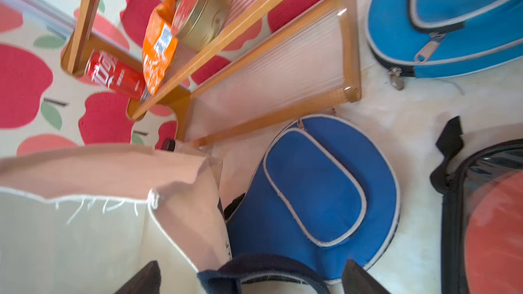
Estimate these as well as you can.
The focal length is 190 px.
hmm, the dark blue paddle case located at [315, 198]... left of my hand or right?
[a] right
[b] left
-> [a] right
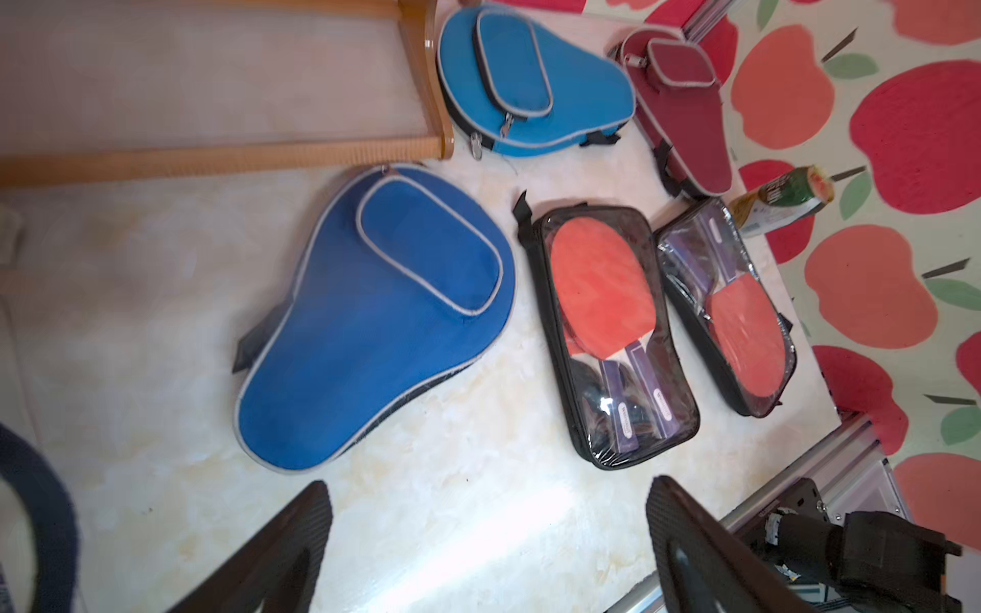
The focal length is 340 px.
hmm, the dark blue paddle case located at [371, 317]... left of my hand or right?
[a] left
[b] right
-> [a] left
